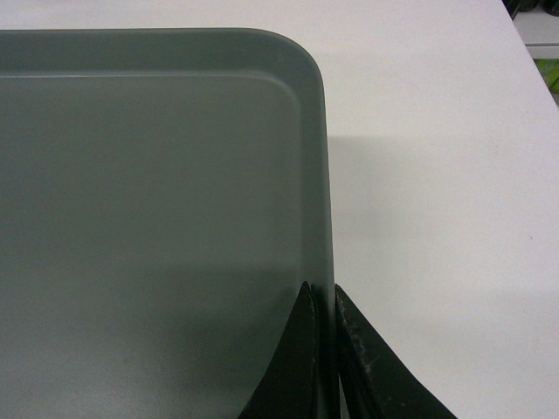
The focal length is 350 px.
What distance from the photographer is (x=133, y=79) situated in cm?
15.5

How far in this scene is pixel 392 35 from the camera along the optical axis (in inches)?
11.42

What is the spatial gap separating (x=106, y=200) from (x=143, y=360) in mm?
58

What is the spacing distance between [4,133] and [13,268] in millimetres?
63

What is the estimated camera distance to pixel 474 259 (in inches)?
7.38

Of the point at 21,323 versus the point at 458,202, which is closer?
the point at 21,323

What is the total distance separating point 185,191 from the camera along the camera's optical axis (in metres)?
0.126

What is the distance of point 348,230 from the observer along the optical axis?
0.198m

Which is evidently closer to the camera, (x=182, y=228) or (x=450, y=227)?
(x=182, y=228)

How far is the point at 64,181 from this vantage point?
128 millimetres

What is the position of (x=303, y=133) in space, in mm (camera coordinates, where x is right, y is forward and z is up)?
(7, 137, 32)

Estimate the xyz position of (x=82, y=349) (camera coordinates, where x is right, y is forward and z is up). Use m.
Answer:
(-0.059, 0.100, -0.039)

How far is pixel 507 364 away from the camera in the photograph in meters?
0.161

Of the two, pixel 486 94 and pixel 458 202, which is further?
pixel 486 94

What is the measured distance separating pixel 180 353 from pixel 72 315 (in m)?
0.036

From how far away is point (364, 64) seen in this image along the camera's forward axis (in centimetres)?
27.2

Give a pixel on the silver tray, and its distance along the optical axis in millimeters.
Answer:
[149,219], 121 millimeters

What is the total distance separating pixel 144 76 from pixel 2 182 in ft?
0.233
